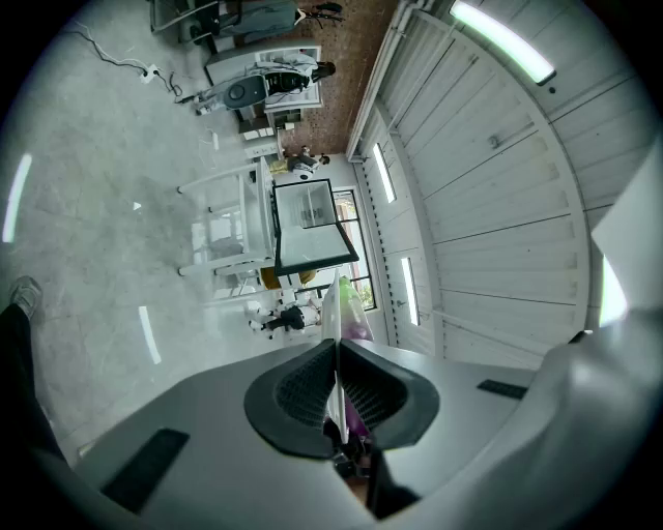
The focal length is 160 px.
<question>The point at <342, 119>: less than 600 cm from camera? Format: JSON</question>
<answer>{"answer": true}</answer>
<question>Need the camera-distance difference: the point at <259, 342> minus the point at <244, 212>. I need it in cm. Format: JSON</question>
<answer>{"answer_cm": 109}</answer>
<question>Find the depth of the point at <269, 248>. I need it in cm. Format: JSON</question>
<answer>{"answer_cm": 99}</answer>
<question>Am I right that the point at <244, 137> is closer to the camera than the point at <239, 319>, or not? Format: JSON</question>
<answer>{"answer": false}</answer>
